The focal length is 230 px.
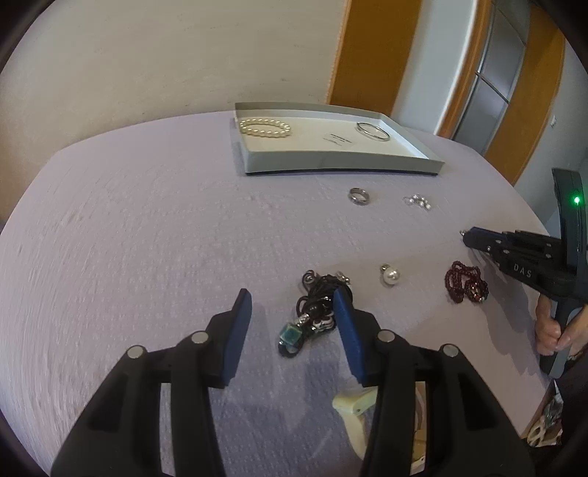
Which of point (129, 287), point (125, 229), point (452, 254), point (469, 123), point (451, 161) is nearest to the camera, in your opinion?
point (129, 287)

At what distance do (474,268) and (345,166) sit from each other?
0.183 m

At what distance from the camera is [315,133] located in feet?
1.032

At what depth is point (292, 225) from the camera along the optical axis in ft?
0.606

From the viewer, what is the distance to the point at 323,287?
0.136m

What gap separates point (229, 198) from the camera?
19.7cm

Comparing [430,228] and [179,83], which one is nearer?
[430,228]

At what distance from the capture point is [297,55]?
31.1cm

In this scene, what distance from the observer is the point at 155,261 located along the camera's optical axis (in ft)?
0.474

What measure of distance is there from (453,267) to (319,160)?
0.574 feet

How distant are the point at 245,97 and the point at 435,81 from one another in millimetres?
465

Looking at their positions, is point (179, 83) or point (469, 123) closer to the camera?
point (179, 83)

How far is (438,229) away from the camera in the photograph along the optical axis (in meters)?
0.213

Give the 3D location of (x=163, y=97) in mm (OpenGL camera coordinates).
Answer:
(-241, 267, -306)

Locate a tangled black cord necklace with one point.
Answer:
[315, 309]

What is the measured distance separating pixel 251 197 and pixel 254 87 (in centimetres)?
29.0

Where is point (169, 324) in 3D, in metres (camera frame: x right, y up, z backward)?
(-0.076, -0.052, -0.118)

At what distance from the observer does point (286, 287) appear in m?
0.148
